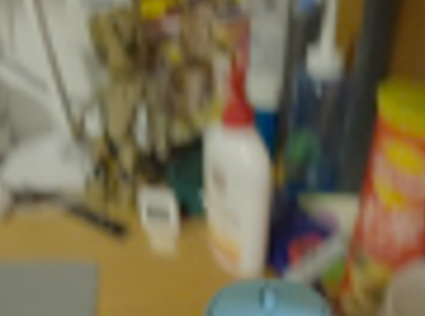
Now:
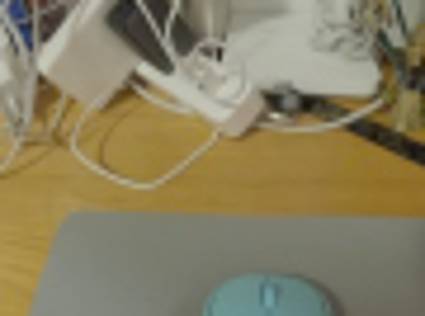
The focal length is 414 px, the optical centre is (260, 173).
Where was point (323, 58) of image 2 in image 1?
[59, 163]
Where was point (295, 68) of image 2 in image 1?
[38, 173]
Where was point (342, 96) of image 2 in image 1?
[64, 189]
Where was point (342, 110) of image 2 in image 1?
[63, 199]
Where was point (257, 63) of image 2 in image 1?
[13, 172]
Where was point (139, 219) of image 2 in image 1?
out of view
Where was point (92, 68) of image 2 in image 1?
out of view
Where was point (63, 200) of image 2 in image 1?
out of view
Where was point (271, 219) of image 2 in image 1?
out of view
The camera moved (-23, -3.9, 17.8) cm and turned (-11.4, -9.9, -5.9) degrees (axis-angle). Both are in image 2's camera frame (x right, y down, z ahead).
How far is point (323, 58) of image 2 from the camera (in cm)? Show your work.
Same point in image 1: (59, 163)
Lens distortion: too large to triangulate
Estimated depth ≈ 36.3 cm
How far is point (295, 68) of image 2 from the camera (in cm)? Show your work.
Same point in image 1: (38, 173)
Lens distortion: too large to triangulate
Estimated depth ≈ 35.3 cm
